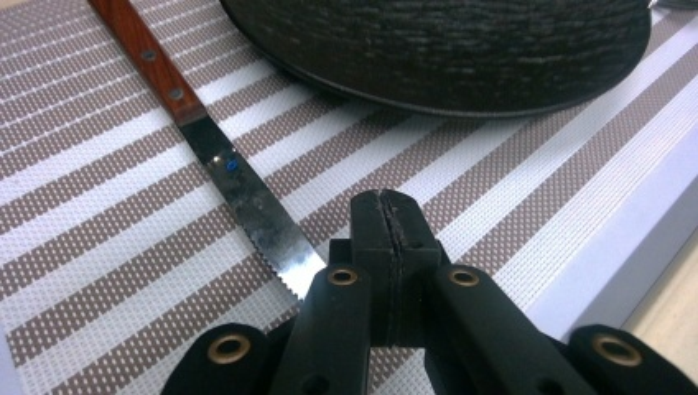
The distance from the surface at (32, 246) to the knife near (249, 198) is 7.1 centimetres.
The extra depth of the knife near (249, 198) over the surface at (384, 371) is 2.3 centimetres.
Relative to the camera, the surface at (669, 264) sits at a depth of 12.5 centimetres.
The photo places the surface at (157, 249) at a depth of 11.8 centimetres.
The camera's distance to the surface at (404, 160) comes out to 14.2 centimetres.
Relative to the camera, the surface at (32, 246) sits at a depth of 11.6 centimetres.
